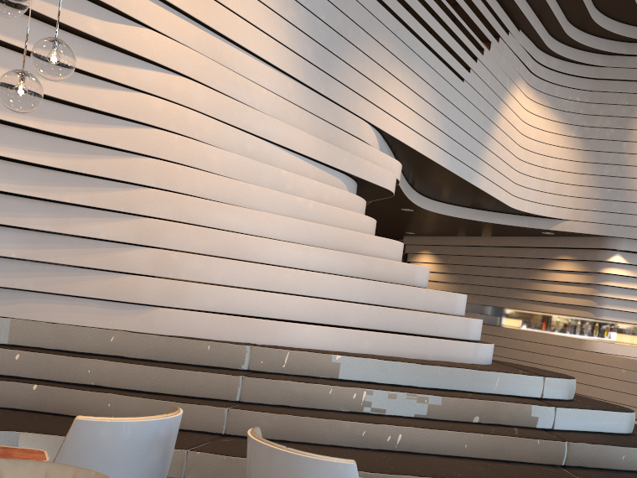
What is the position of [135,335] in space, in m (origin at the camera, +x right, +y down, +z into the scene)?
(-1.13, 0.60, 4.58)

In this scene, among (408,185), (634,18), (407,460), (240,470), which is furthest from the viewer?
(634,18)

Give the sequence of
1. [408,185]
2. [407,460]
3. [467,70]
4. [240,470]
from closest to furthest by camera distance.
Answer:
1. [240,470]
2. [407,460]
3. [467,70]
4. [408,185]

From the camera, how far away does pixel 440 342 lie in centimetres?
539

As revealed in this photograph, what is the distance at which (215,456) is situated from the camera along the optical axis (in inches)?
154

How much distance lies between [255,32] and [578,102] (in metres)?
7.51

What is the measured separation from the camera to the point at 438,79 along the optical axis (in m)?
8.10

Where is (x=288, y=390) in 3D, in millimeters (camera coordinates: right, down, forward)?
(-187, 948, 4575)

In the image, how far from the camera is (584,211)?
11.2 metres

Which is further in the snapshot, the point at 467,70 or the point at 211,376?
the point at 467,70

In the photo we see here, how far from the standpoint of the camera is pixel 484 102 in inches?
369

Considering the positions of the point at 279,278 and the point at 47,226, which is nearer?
the point at 47,226

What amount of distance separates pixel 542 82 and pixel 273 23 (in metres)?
6.81

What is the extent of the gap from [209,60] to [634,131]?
823cm

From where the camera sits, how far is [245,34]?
522 cm

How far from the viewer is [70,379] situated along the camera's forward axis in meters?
4.42

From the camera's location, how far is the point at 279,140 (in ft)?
18.4

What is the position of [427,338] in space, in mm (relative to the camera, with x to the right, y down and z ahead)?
(795, 726, 5346)

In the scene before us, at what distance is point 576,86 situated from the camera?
11361 millimetres

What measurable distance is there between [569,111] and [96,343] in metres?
8.93

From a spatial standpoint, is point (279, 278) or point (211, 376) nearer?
point (211, 376)

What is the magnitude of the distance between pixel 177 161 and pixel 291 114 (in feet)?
4.33

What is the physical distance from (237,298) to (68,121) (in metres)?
1.47
